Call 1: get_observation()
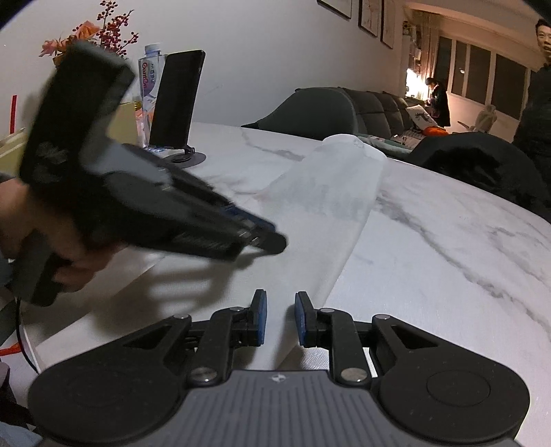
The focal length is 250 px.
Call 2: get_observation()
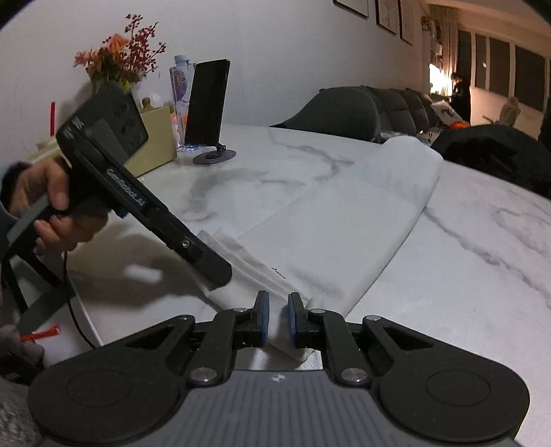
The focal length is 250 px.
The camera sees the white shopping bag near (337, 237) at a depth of 223 millimetres.
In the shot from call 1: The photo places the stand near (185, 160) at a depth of 400 millimetres.
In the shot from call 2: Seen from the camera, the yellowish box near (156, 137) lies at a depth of 427 millimetres.
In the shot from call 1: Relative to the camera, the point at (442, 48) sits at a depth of 2818 millimetres.
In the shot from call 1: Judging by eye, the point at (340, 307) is 175 millimetres from the camera.
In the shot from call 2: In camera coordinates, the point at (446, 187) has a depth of 326 millimetres.
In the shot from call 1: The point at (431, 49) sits 2858 millimetres from the camera.
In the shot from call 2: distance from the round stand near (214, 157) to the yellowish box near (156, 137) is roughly 122 millimetres
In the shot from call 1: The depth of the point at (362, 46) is 1695 millimetres.
